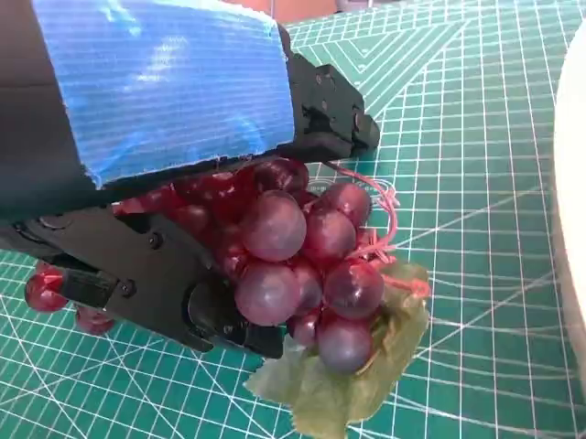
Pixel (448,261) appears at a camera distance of 5.2in.
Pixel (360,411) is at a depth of 4.3in.
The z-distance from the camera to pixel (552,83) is 6.7in.
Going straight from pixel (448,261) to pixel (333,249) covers 1.9in.
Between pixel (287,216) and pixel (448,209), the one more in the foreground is pixel (287,216).
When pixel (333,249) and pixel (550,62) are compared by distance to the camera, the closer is pixel (333,249).
